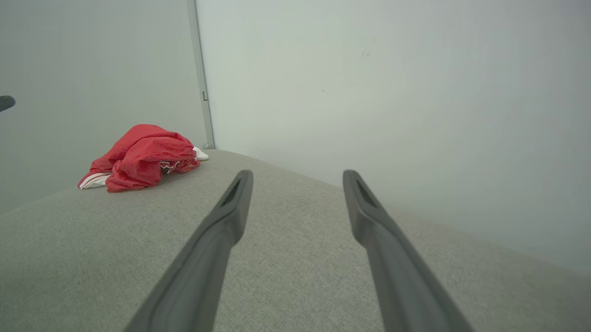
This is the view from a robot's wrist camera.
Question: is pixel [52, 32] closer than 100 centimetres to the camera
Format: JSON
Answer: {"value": true}

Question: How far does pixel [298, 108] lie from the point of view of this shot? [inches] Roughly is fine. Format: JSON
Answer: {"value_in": 26}

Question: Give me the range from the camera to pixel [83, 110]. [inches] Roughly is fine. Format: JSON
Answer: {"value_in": 25}

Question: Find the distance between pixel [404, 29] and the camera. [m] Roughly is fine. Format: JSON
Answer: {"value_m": 0.45}

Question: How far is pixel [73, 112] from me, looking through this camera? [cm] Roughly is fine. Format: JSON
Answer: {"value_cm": 61}

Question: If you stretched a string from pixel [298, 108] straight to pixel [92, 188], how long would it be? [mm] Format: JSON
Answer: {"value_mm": 513}

